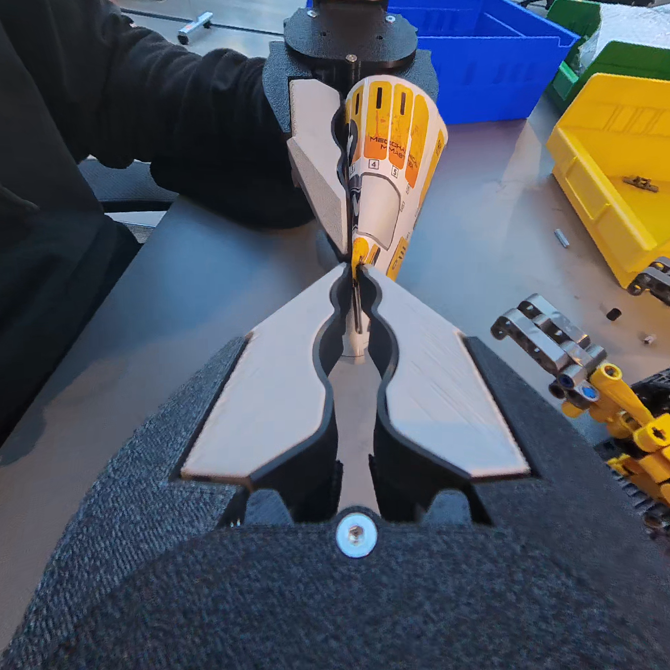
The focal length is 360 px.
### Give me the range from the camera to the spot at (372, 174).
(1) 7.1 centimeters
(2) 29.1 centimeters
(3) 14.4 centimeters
3

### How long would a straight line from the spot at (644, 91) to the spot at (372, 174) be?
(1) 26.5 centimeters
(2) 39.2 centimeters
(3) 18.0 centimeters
2

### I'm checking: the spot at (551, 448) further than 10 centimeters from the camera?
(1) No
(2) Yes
1

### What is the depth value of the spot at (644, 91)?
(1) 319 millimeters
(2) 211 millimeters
1

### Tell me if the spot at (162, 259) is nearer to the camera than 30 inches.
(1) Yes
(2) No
1

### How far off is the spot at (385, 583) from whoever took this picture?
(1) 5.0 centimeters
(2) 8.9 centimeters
1

